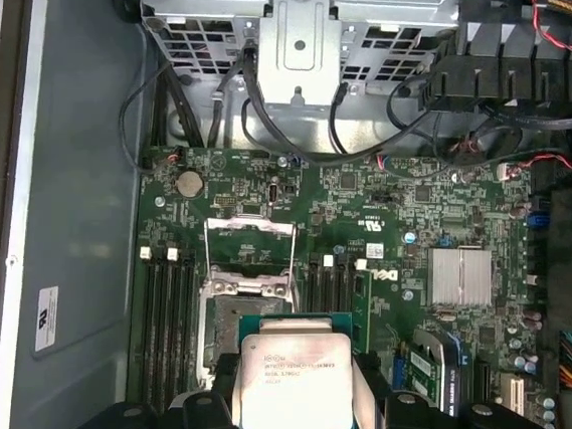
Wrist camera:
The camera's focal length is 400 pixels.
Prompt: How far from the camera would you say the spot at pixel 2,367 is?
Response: In this image, the depth of the spot at pixel 2,367 is roughly 15.6 cm.

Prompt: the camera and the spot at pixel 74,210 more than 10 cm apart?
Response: Yes

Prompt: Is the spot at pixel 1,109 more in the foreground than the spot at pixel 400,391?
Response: No

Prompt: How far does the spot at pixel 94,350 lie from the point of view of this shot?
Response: From the lens, the spot at pixel 94,350 is about 25.0 cm away.

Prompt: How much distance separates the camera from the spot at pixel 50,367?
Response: From the viewpoint of this photo, the spot at pixel 50,367 is 20.1 cm away.

